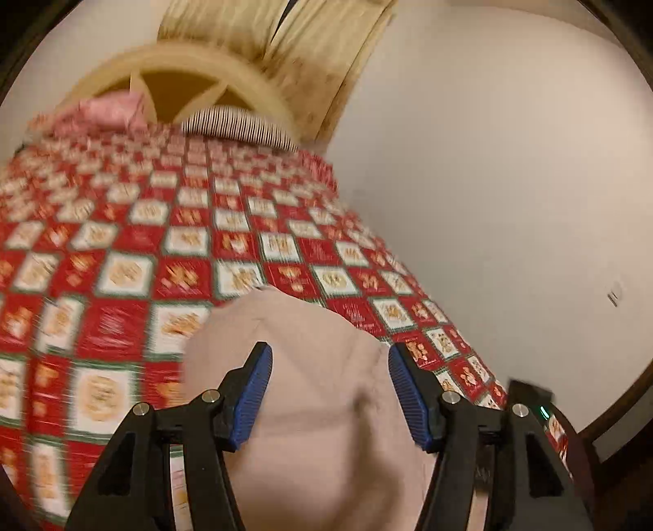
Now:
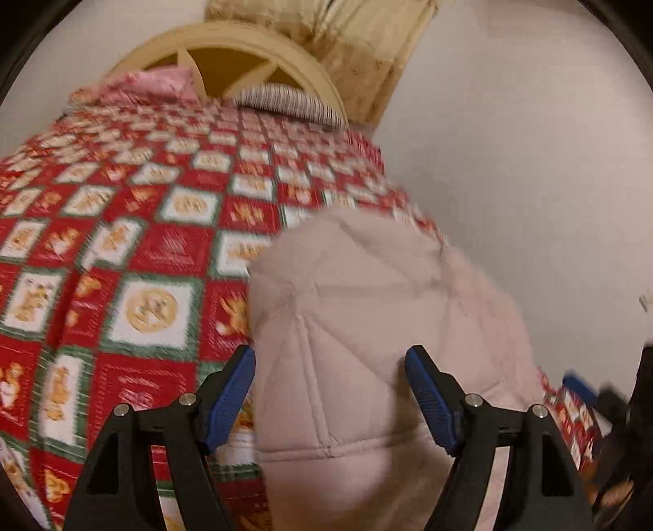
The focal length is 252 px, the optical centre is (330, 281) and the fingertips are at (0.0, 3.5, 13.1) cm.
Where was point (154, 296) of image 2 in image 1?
[101, 384]
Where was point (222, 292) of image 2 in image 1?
[157, 375]
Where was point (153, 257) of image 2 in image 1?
[95, 340]
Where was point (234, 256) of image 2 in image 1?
[166, 332]
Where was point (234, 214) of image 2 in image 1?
[167, 280]
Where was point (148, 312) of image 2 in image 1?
[98, 400]
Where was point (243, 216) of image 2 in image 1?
[176, 281]
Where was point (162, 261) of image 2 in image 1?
[103, 344]
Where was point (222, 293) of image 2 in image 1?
[157, 376]
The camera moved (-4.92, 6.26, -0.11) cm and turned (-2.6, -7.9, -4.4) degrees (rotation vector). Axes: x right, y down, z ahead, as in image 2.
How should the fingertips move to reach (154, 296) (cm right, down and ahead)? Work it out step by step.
In image 1: (101, 384)
Lens distortion: too large to triangulate
Estimated depth ≈ 18.8 cm
Right of the camera ≈ -15.9 cm
Down from the camera ≈ 1.3 cm
Offset = (right, down, depth) − fingertips = (-15.9, 1.3, 18.8) − (0.0, 3.5, 13.1) = (-15.9, -2.2, 5.7) cm
Between the fingers? no
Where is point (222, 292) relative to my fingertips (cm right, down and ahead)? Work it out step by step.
In image 1: (157, 375)
Lens distortion: too large to triangulate
Estimated depth ≈ 22.6 cm
Right of the camera ≈ -10.3 cm
Down from the camera ≈ 1.0 cm
Offset = (right, down, depth) − fingertips = (-10.3, 1.0, 22.6) − (0.0, 3.5, 13.1) = (-10.3, -2.5, 9.5) cm
Between the fingers? no
